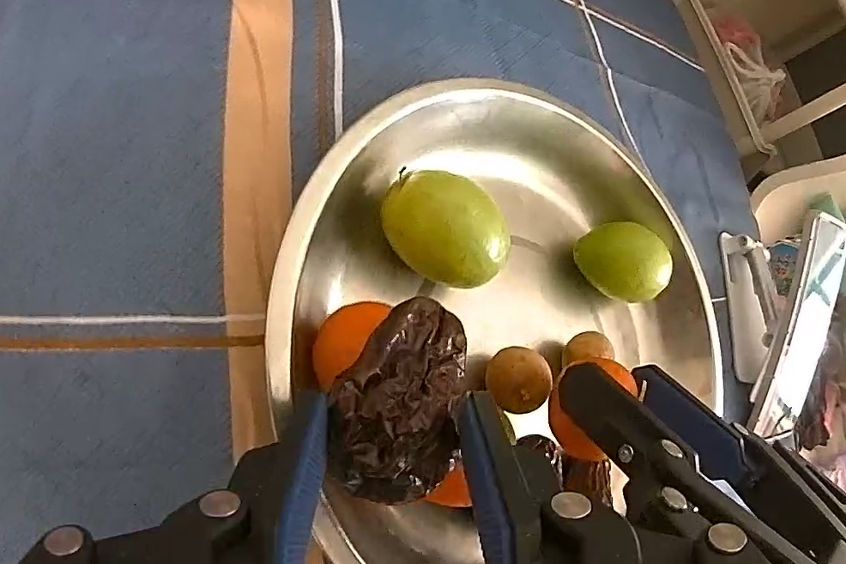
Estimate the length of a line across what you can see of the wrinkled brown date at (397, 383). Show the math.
Real size ≈ 5.3 cm
Edge pixels: (395, 505), (399, 304)
Size in pixels = √((399 − 395)² + (505 − 304)²) = 201 px
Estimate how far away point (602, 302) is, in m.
0.25
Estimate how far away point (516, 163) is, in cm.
23.4
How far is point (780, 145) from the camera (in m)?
0.42
